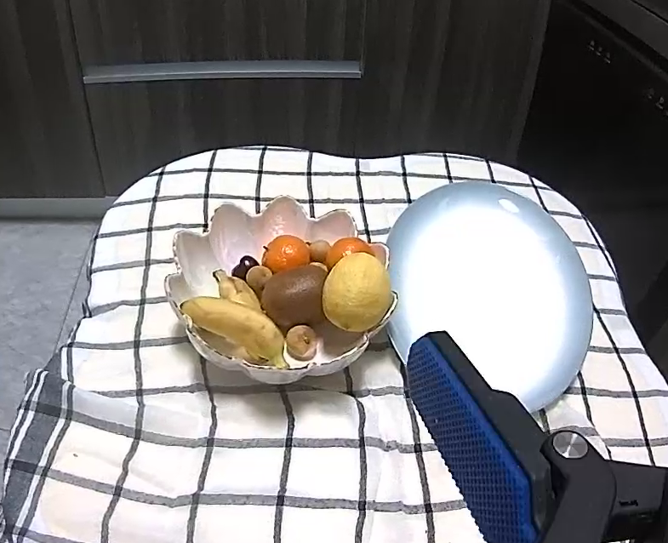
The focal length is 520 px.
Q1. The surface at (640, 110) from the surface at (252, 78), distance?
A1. about 0.755 metres

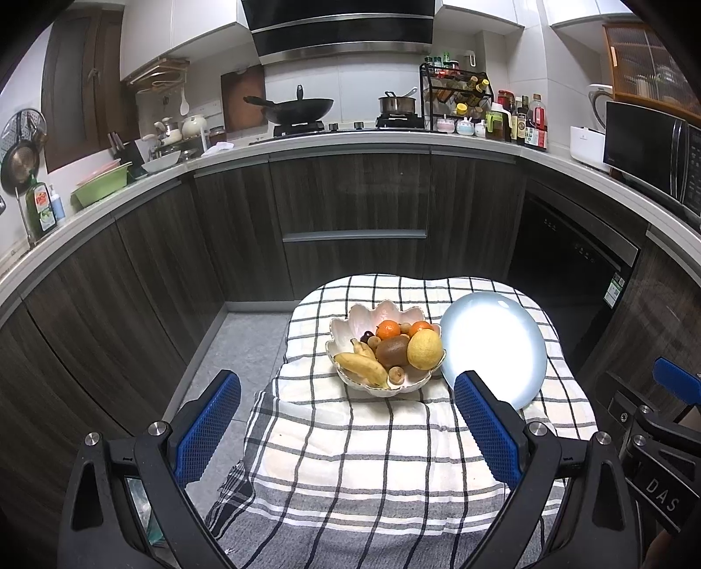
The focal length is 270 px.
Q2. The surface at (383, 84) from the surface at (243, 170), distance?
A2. about 0.895 metres

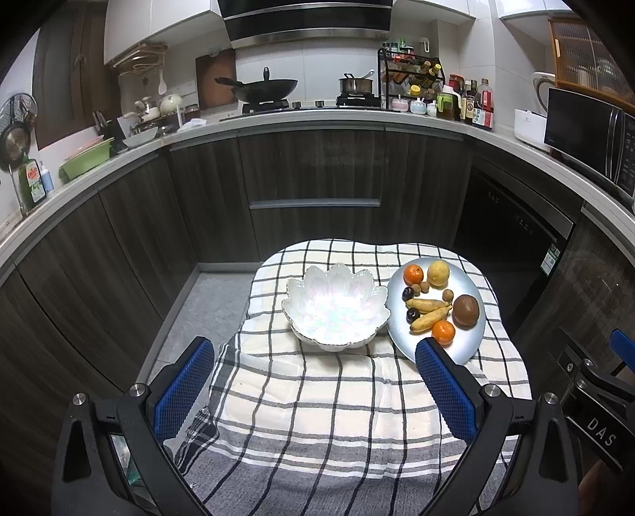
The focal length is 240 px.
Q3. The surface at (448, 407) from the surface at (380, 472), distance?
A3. about 0.290 metres

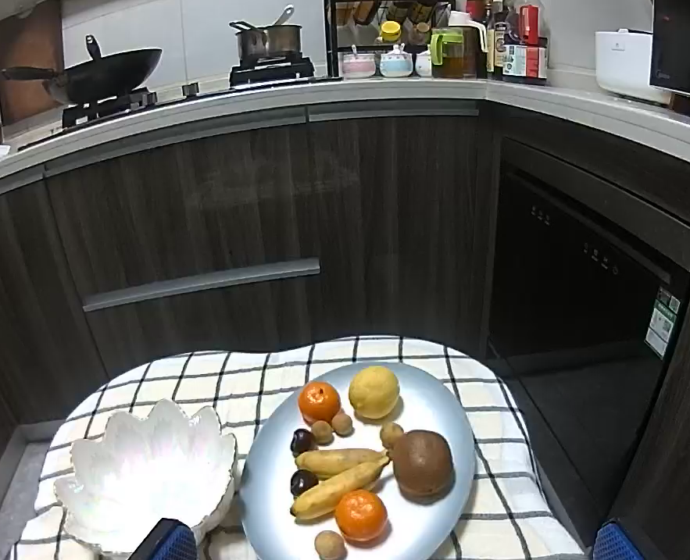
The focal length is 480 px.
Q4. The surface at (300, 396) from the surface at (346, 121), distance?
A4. about 0.637 metres

